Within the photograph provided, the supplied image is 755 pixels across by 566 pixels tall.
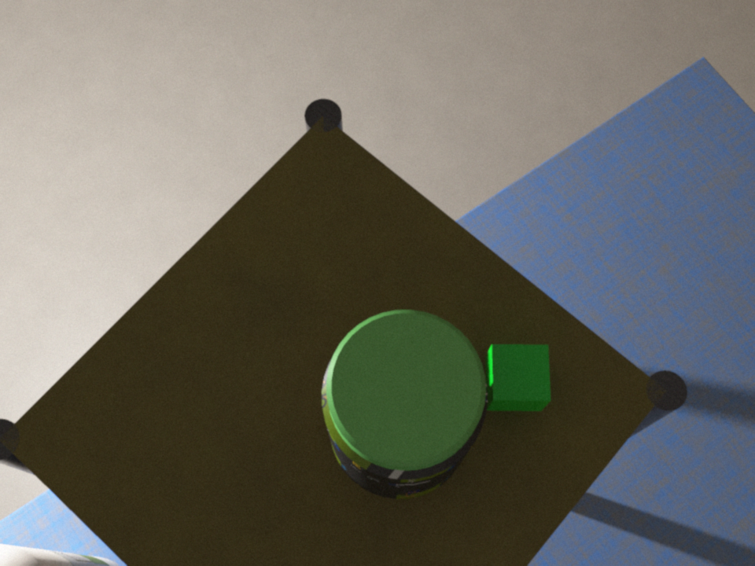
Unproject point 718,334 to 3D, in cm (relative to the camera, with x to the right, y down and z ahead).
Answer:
(32.9, 5.0, 92.0)

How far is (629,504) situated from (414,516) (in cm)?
48.1

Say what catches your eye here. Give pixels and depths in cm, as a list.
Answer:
- jar (403, 402): 35.8 cm

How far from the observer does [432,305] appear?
48.1cm

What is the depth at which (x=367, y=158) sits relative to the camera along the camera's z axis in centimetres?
50.6

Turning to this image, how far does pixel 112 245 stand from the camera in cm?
161.9

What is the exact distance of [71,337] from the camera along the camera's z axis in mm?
1569

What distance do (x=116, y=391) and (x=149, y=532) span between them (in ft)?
0.230

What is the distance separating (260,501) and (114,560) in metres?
0.464

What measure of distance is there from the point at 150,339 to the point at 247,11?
1.399 m

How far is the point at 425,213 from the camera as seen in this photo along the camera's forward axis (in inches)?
19.55

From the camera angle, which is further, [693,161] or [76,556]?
[693,161]

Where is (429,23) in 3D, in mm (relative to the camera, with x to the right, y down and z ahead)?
(96, -479, 1757)

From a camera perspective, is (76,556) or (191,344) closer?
(191,344)

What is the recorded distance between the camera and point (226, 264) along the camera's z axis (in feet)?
1.599

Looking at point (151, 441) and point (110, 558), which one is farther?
point (110, 558)

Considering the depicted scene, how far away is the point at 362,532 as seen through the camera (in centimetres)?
44.7

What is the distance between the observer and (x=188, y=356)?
473 millimetres
